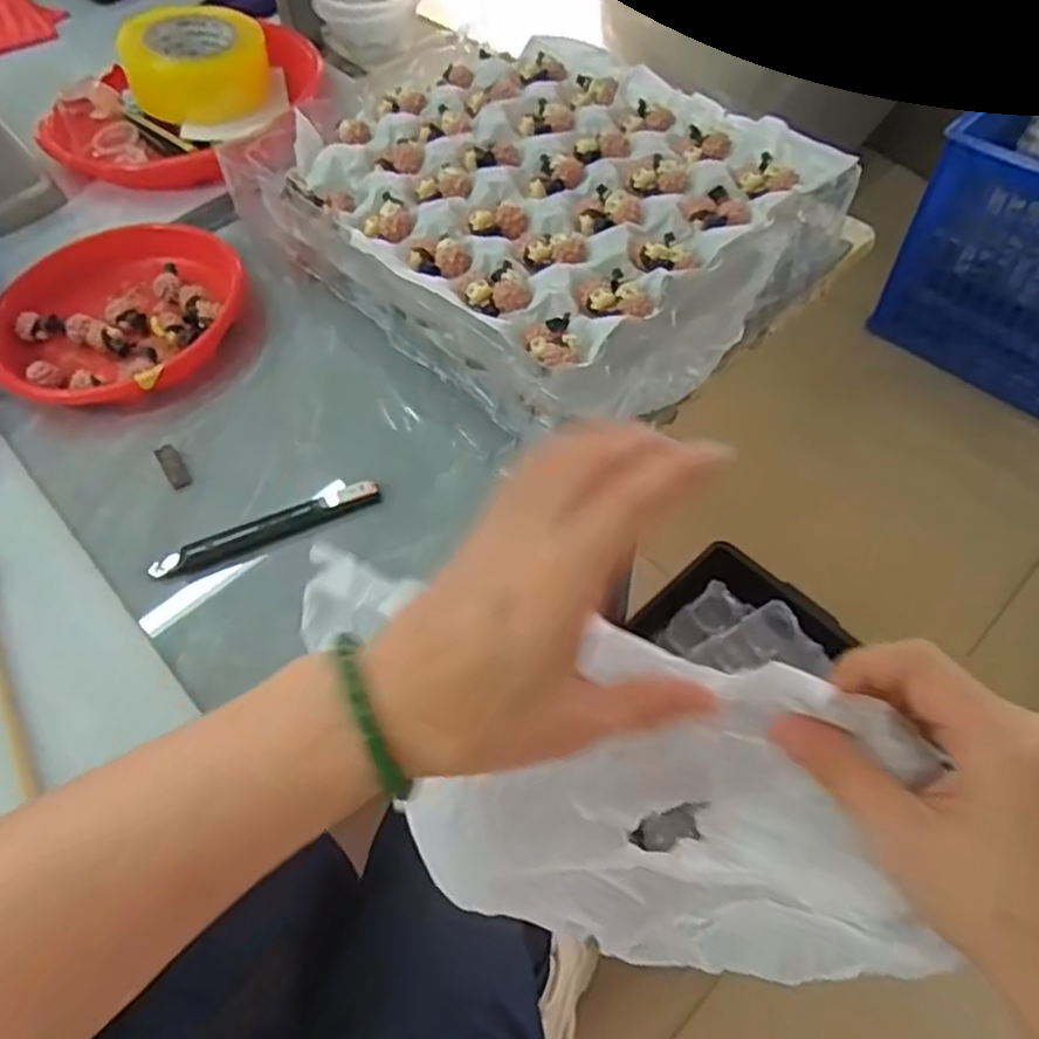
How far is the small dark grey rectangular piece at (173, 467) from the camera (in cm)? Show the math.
Opposite edges: (162, 445), (185, 488)
Physical span parallel to the image plane ≈ 3.1 cm
Span in the image = √((185 − 162)² + (488 − 445)²) = 49 px
Focal length ≈ 740 px
Distance = focal length × physical span / span in the image = 740 × 3.1 / 49 = 46.8 cm
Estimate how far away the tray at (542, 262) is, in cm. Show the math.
Opposite edges: (224, 171), (860, 171)
Physical span parallel to the image plane ≈ 42.9 cm
Span in the image = 860 − 224 = 636 px
Distance = focal length × physical span / span in the image = 740 × 42.9 / 636 = 49.9 cm
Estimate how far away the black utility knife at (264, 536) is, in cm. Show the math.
Opposite edges: (149, 575), (377, 483)
Physical span parallel to the image plane ≈ 14.6 cm
Span in the image = √((377 − 149)² + (575 − 483)²) = 246 px
Distance = focal length × physical span / span in the image = 740 × 14.6 / 246 = 43.9 cm
